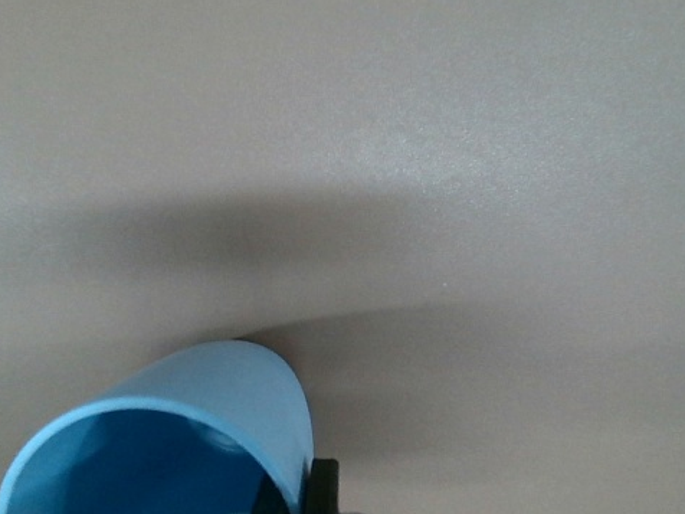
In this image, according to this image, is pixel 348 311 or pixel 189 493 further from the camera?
pixel 348 311

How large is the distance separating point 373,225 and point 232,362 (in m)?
0.081

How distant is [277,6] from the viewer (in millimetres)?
218

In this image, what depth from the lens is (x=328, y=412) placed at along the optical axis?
0.771ft

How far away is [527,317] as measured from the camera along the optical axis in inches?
8.95

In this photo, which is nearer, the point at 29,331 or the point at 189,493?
the point at 189,493

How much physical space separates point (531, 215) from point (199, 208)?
0.133m

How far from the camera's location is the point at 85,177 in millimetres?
227

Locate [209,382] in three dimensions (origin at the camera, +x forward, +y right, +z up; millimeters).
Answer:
(151, -37, -34)

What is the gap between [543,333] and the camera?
0.747 ft

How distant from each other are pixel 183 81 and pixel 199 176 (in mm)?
37

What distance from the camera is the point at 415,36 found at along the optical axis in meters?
0.217

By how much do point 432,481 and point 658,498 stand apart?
9.8cm

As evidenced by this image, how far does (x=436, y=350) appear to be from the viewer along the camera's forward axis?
23.0cm

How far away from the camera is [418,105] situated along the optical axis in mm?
220

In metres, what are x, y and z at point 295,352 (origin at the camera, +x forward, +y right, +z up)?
(0.233, -0.020, -0.040)

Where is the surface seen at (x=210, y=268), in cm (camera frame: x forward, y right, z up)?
(22.9, -5.4, -0.5)

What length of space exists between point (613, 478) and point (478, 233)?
0.399 ft

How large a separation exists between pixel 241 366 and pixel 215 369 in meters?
0.015

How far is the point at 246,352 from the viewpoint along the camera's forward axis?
0.677ft
